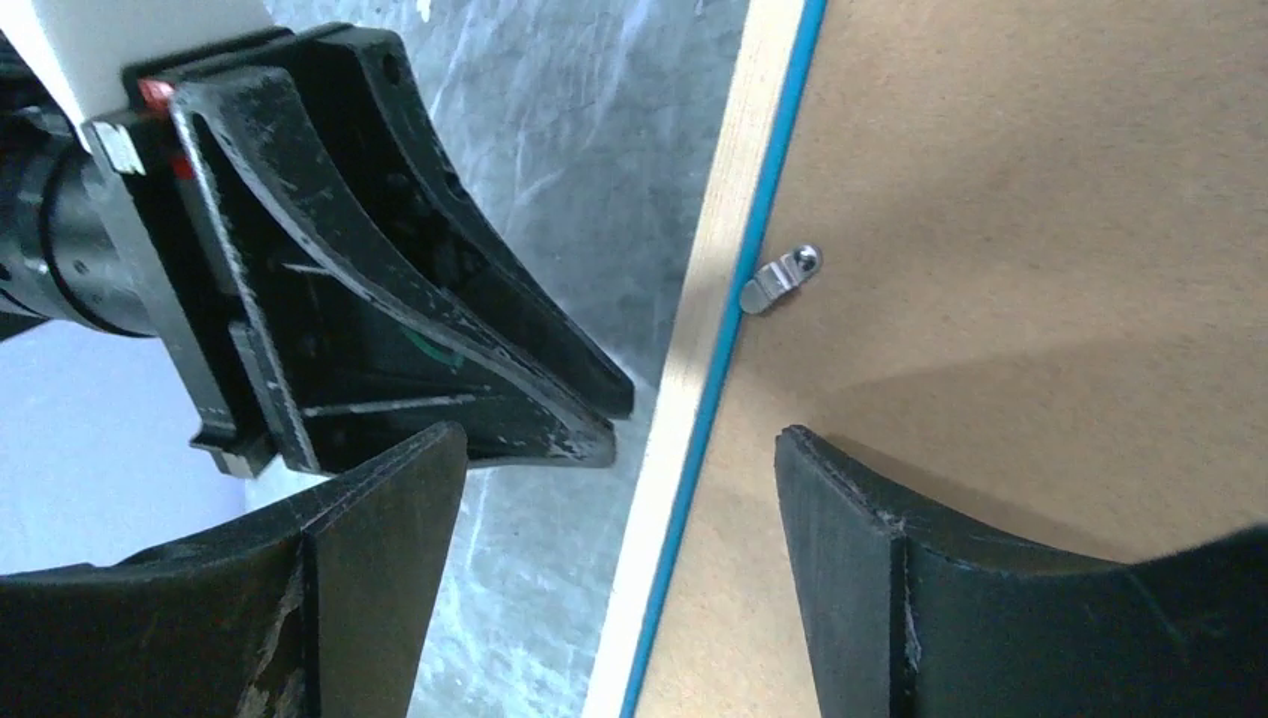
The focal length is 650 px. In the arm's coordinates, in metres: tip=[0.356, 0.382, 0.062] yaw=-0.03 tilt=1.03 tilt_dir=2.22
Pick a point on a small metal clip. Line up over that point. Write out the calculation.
Small metal clip: pixel (794, 268)
Going straight down, the gripper lands at: (713, 415)
Offset right in the image: about 0.021 m
Offset up in the image: about 0.039 m
Image right, in the arm's axes = (cos(yaw), sin(yaw)) = (cos(-0.03), sin(-0.03)) = (1.000, -0.030)
Image up, in the arm's axes = (-sin(yaw), cos(yaw)) = (0.030, 1.000)
Move = offset right * image right + offset up * image up = 0.021 * (1.000, -0.030) + 0.039 * (0.030, 1.000) = (0.022, 0.038) m
Goal = tip + move = (0.356, 0.382) + (0.022, 0.038) = (0.378, 0.420) m
Distance to move = sqrt(0.022^2 + 0.038^2) = 0.044 m
Already lined up (within 0.02 m)? 0.044 >= 0.02, so no
